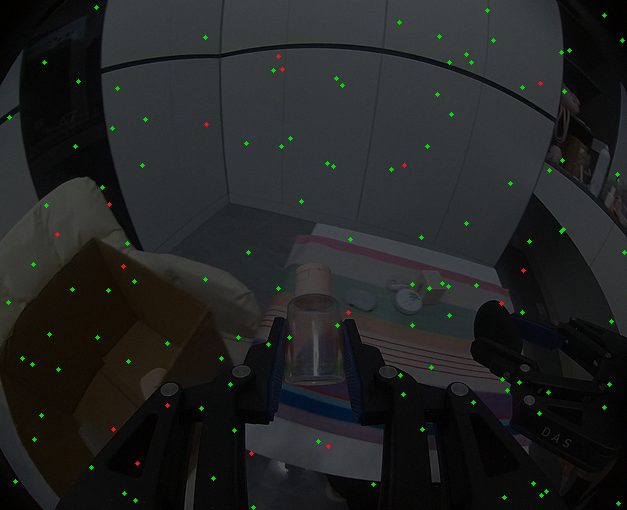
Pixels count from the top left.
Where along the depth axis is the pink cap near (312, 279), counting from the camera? 12.4cm
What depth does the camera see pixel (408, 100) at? 82.0cm
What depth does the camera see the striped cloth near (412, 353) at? 36.8cm
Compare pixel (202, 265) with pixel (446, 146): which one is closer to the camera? pixel (202, 265)
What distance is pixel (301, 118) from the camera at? 105.6cm
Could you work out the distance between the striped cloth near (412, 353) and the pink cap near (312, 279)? 33.1cm
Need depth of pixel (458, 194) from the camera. 100.2cm
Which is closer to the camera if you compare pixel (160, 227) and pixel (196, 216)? pixel (160, 227)
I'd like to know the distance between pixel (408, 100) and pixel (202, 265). 105.1cm
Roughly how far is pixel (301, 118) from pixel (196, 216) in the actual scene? 82.9cm
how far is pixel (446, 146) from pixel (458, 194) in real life 25.5cm
